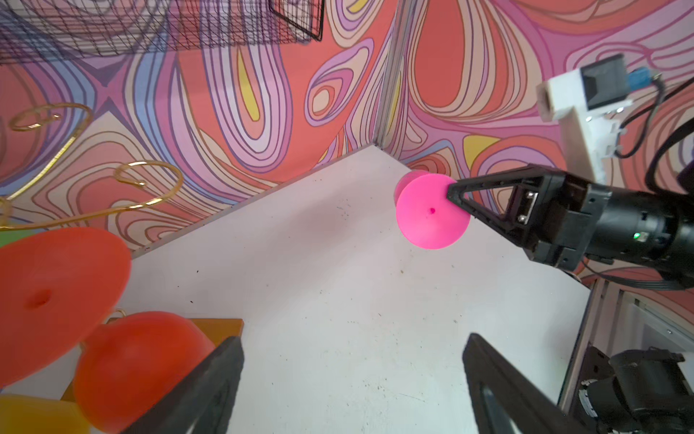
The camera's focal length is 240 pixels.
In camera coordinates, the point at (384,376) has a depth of 407 millimetres.
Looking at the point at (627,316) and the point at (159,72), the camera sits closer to the point at (159,72).
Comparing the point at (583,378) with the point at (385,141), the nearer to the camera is the point at (583,378).
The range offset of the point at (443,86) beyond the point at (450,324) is 205 millimetres.
